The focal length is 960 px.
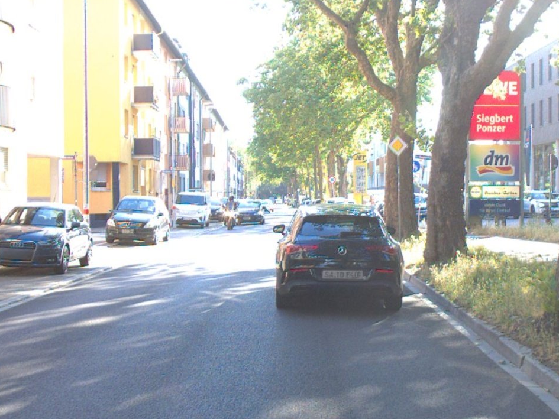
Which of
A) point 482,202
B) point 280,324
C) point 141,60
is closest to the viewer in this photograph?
point 280,324

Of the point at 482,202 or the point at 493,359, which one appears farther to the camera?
the point at 482,202

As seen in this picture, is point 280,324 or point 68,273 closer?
point 280,324

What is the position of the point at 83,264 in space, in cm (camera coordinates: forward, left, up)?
(2321, 468, -125)

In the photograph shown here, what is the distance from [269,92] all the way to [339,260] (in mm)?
57133

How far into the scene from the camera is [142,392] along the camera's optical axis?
25.0 ft

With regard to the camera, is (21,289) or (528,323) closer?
(528,323)

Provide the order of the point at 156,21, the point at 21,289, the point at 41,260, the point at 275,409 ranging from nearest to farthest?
the point at 275,409 < the point at 21,289 < the point at 41,260 < the point at 156,21

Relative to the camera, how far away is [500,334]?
33.0ft

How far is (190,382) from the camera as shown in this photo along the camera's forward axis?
8020mm

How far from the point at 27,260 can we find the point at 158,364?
39.5 ft

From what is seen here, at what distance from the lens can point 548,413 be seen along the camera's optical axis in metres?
6.93

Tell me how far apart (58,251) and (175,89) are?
53.8 meters

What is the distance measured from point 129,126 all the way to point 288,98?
16358 mm

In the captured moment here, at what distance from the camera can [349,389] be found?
772cm

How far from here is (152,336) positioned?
10.9 meters

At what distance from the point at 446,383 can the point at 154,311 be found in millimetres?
6003

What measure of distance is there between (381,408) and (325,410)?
412 millimetres

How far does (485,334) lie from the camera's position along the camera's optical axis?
35.9 feet

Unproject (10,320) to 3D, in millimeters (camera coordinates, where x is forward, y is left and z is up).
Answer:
(12902, 3570, -1396)

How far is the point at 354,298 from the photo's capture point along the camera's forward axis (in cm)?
1285

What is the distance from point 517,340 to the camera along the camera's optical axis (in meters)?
9.54

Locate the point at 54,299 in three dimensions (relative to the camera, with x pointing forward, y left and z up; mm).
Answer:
(15696, 3642, -1386)
